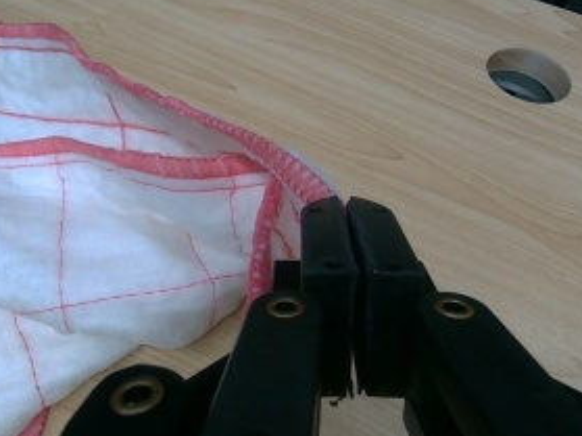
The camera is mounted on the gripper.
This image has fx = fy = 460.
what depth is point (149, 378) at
0.061 metres
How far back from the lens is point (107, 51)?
0.261 metres
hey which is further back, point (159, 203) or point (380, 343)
point (159, 203)
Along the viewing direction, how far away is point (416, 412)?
0.075 metres
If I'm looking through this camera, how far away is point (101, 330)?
0.164 metres
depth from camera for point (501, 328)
0.067 metres
